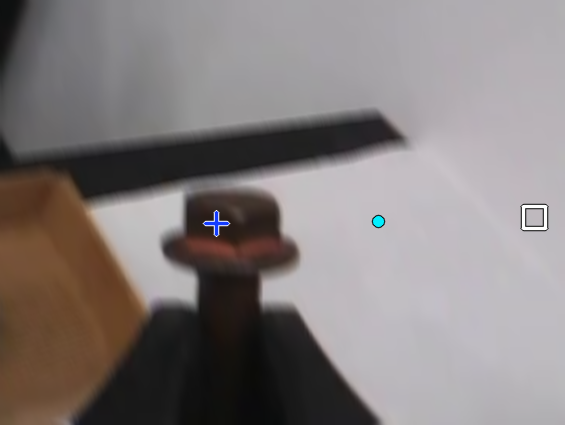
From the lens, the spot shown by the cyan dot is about 72.7 cm away.
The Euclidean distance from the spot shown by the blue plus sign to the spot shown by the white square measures 74.8 cm.
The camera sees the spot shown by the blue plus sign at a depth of 10.9 cm.
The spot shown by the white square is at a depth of 80.9 cm.
